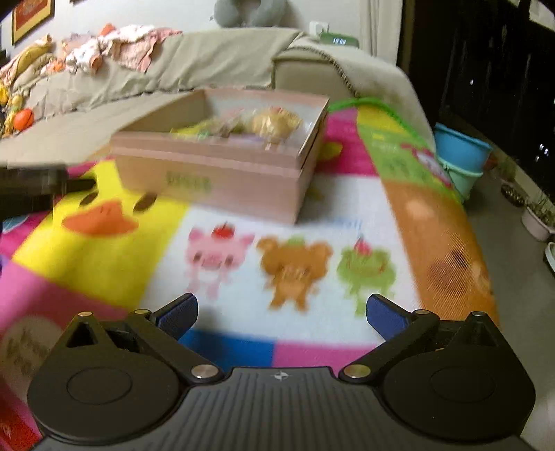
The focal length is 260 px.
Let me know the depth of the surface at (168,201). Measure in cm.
It's about 24.2 cm away.
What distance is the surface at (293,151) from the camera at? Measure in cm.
Roughly 18.1 cm.
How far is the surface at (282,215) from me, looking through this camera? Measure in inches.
I'd say 8.5 in.
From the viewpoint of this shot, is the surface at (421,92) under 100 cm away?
Yes
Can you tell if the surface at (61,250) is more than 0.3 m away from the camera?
No
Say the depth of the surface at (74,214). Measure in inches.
It's about 8.7 in away.
